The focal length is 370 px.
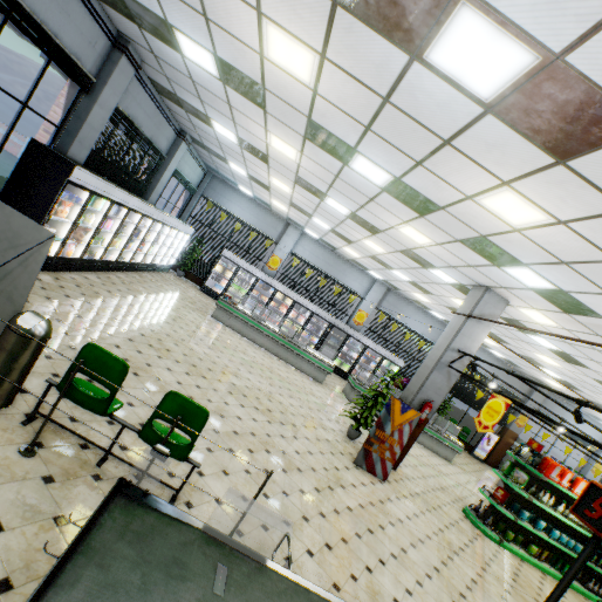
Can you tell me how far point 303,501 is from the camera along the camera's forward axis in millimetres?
5357

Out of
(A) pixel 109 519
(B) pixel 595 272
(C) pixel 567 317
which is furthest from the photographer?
(C) pixel 567 317

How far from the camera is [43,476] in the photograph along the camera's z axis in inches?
124

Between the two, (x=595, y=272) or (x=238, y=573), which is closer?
(x=238, y=573)

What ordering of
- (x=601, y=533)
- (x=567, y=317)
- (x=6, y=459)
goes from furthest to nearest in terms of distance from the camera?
(x=567, y=317) > (x=6, y=459) > (x=601, y=533)

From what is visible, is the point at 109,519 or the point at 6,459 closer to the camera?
the point at 109,519

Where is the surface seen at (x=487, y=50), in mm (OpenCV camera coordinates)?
(1505, -2021, 3145)

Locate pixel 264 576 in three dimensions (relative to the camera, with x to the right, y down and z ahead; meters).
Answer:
(-0.23, 1.68, 2.23)

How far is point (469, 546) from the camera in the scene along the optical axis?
758 cm

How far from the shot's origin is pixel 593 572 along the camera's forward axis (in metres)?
9.62

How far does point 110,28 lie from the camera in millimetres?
7413

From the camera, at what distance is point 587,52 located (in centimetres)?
270

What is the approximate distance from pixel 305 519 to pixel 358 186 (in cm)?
615

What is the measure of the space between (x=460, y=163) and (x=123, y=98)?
321 inches

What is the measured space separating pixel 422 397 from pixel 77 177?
8.88 metres

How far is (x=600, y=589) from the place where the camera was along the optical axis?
29.8ft

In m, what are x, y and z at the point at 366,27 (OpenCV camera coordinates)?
(0.61, -2.60, 3.66)

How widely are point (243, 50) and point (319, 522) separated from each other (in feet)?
22.0

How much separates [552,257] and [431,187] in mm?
2077

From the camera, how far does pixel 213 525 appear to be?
12.6 feet

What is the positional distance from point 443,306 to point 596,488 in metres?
13.9

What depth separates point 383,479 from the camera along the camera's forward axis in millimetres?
8128
